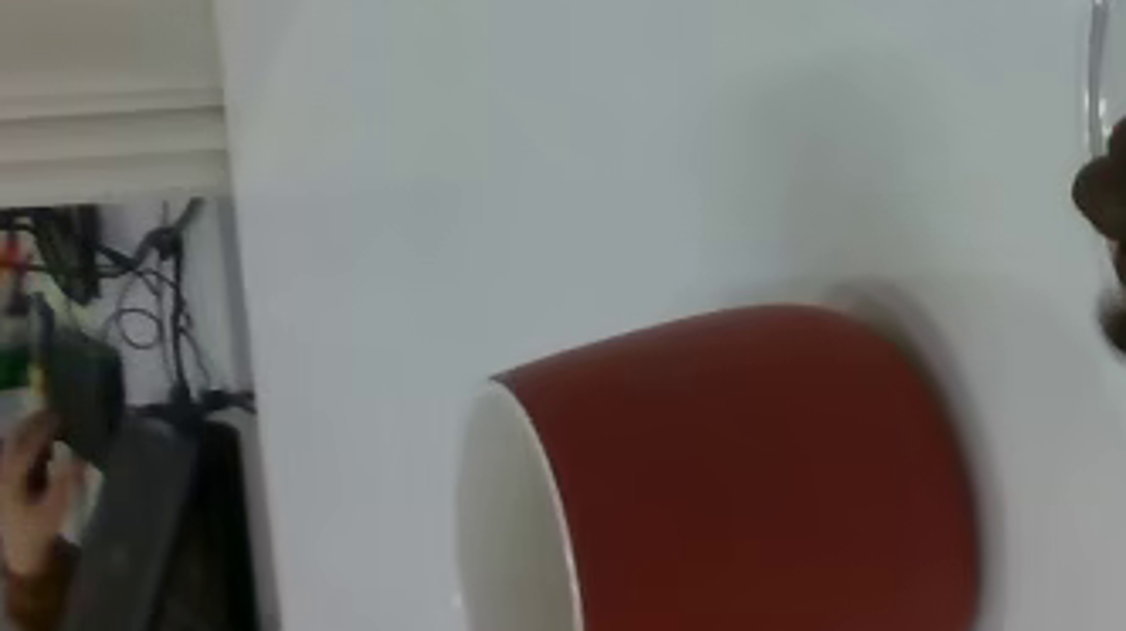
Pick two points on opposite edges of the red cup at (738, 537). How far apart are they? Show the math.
True size: about 10.8 cm
Opposite edges: (464, 592), (969, 491)
Size in pixels = sqrt((969 - 464)^2 + (592 - 491)^2) = 515 px
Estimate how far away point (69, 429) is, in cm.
216.4
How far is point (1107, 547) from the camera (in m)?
0.38
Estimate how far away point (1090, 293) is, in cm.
37.2
